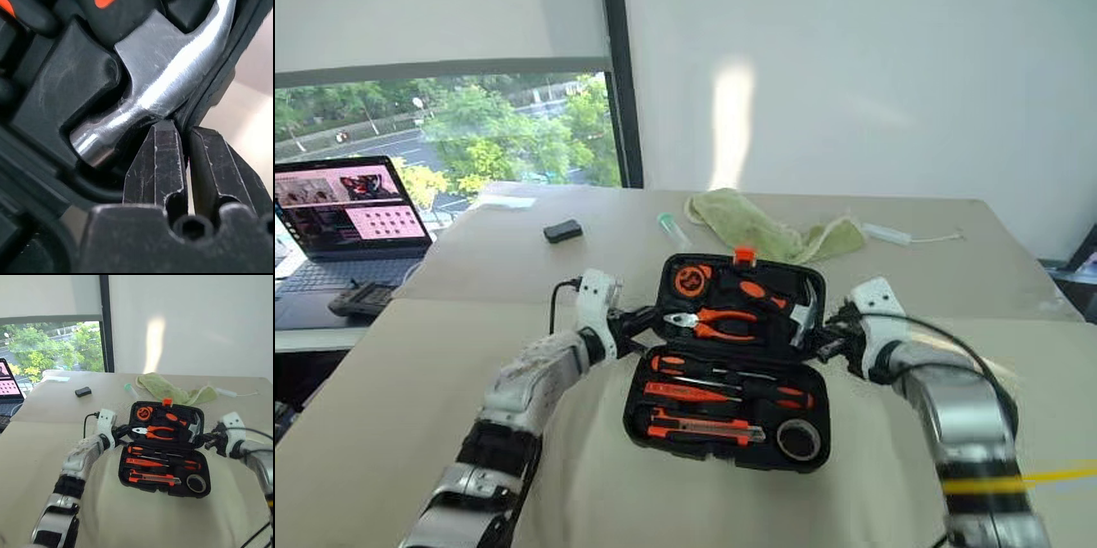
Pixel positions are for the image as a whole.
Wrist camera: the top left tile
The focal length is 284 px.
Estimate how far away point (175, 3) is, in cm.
9.4
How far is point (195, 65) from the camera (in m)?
0.09
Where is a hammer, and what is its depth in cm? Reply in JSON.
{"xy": [165, 82], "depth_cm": 9.6}
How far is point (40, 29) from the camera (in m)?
0.10
